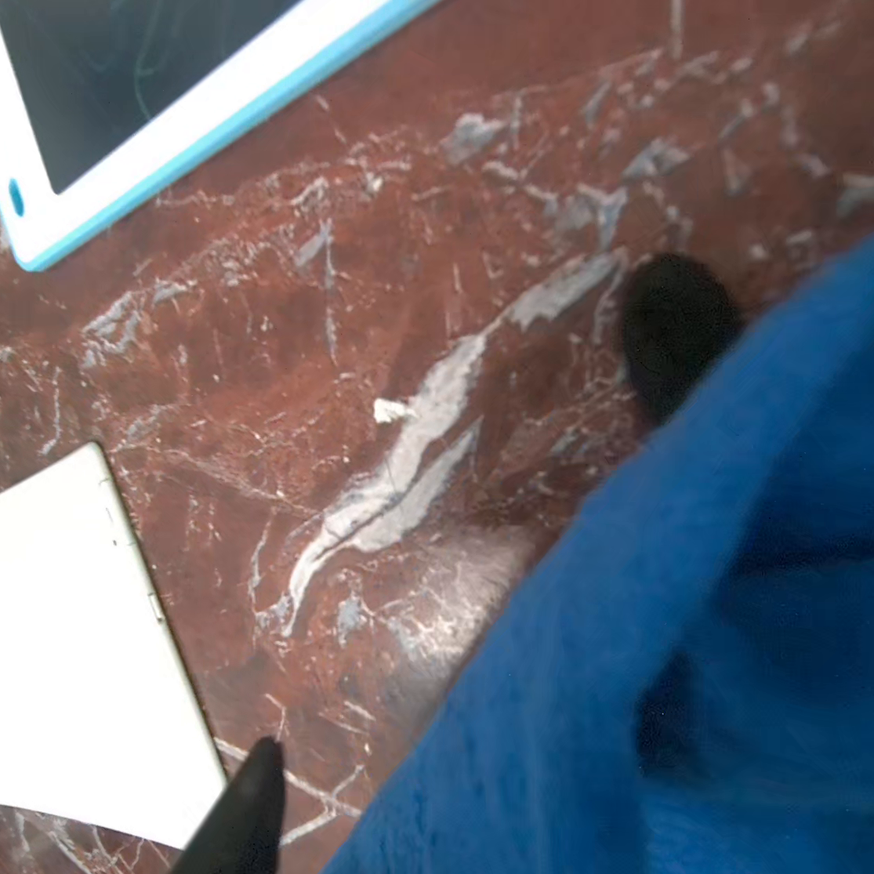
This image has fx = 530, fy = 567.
Wrist camera view: which way, up or down, to aim the gripper at the white-framed tablet at 109,92? Up
For alignment with the white-framed tablet at 109,92, is a left correction of the hand required? Answer yes or no. Yes
Tell me the along-axis distance from the gripper's tips to the white-framed tablet at 109,92. Give it in centimetres. 9.6 centimetres
